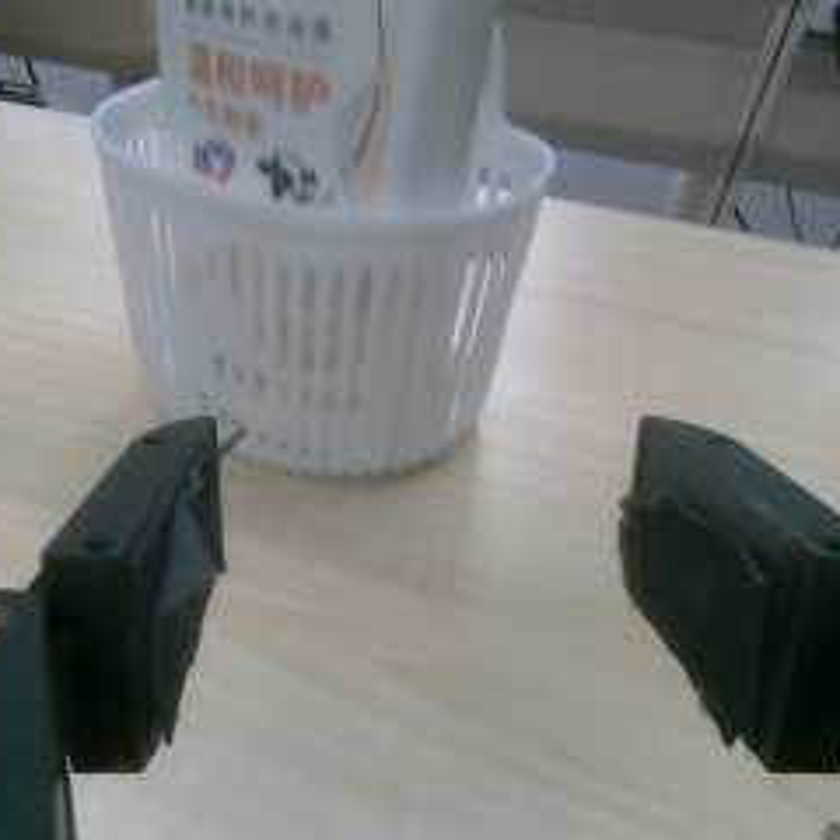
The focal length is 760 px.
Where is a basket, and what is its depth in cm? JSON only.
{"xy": [334, 330], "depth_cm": 23.0}
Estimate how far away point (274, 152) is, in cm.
21.8
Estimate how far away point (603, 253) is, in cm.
41.0
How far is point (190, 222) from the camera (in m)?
0.217
